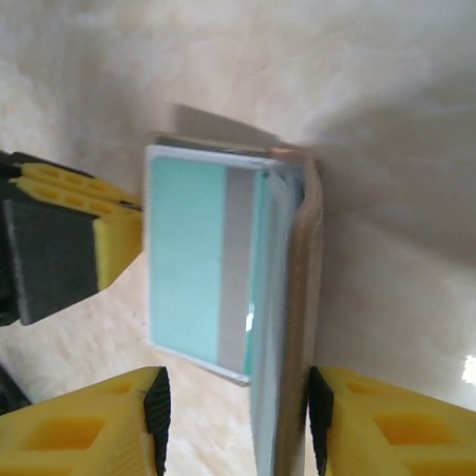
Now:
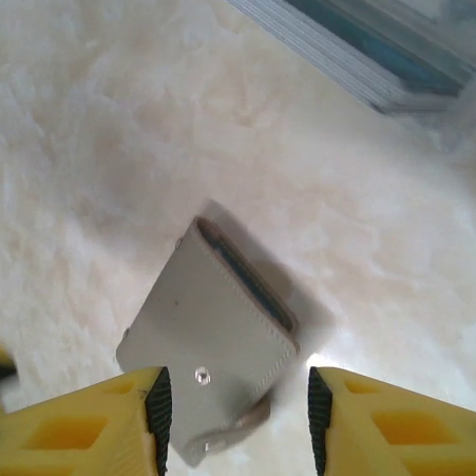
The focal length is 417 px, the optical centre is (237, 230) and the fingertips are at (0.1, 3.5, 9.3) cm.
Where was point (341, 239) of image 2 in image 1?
[376, 81]
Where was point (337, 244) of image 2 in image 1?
[371, 91]
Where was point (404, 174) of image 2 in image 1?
out of view
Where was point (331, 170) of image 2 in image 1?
out of view
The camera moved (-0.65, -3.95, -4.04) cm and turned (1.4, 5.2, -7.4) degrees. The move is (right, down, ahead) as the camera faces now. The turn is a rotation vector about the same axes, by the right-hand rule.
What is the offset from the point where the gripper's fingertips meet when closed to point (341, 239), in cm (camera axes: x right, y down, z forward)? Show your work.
In image 1: (376, 81)
Lens distortion: small
Without the rotation = (376, 81) rotated by (-1.4, -5.2, 7.4) degrees = (351, 112)
Disparity in y = 112 - 239 = -127 px
Pixels from centre = 112 - 230 = -118 px
Depth = (focal length * move down - pixels from centre * move ahead) / disparity = (417 * (-3.95) - (-118) * (-4.04)) / (-127) = (-1647.15 - 476.72) / (-127) = -2123.87 / (-127) = 16.7 cm
Right of the camera = (x - centre x) * depth / focal length = (341 - 237) * 16.7 / 417 = 4.2 cm
Down from the camera = (y - centre y) * depth / focal length = (239 - 230) * 16.7 / 417 = 0.4 cm
Offset = (right, down, depth) - fingertips = (4.2, 0.4, 16.7) - (0.1, 3.5, 9.3) = (4.1, -3.1, 7.4) cm
Is that point where the fingertips would close? no
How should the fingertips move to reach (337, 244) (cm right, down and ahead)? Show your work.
In image 1: (371, 91)
Lens distortion: small
Without the rotation = (371, 91) rotated by (-1.4, -5.2, 7.4) degrees = (345, 121)
Disparity in y = 121 - 244 = -123 px
Pixels from centre = 121 - 230 = -109 px
Depth = (focal length * move down - pixels from centre * move ahead) / disparity = (417 * (-3.95) - (-109) * (-4.04)) / (-123) = (-1647.15 - 440.36) / (-123) = -2087.51 / (-123) = 17.0 cm
Right of the camera = (x - centre x) * depth / focal length = (337 - 237) * 17.0 / 417 = 4.1 cm
Down from the camera = (y - centre y) * depth / focal length = (244 - 230) * 17.0 / 417 = 0.6 cm
Offset = (right, down, depth) - fingertips = (4.1, 0.6, 17.0) - (0.1, 3.5, 9.3) = (4.0, -2.9, 7.7) cm
Is that point where the fingertips would close? no
